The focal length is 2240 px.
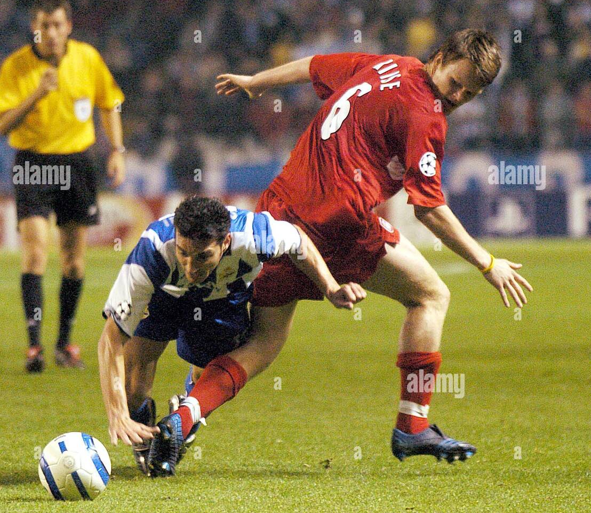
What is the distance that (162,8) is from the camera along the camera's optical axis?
120 ft

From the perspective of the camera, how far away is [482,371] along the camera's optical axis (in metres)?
13.0

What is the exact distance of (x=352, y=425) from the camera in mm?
10076

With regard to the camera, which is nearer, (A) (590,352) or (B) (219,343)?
(B) (219,343)

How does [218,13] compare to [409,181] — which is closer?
[409,181]

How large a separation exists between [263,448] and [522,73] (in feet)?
74.6

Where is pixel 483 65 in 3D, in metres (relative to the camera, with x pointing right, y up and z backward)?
(0.68, 0.69, -8.12)

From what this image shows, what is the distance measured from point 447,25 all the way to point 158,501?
2652 cm

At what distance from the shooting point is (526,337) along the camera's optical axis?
15.7 meters

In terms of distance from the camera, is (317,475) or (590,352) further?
(590,352)

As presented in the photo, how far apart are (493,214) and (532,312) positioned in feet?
35.5

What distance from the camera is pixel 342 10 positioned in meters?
34.7

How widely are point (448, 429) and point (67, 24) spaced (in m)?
4.14

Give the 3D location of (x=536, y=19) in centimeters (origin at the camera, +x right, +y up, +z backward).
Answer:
(345, 340, -3217)

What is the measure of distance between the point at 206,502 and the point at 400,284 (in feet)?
5.66

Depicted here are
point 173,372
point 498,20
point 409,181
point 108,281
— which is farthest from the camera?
point 498,20

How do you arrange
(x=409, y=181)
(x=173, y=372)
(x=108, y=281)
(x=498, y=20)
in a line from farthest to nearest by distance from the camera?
(x=498, y=20), (x=108, y=281), (x=173, y=372), (x=409, y=181)

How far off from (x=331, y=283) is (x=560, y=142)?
75.5 feet

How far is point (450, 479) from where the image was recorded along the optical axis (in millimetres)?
7973

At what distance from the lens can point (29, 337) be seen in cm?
1288

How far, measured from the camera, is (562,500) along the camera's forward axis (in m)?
7.30

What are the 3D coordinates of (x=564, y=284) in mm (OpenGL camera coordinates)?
(2563, -269, -21363)

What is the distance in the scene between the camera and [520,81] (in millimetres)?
31431
